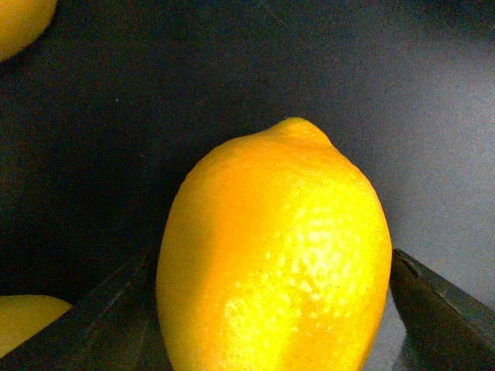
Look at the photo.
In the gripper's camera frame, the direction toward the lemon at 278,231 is up.
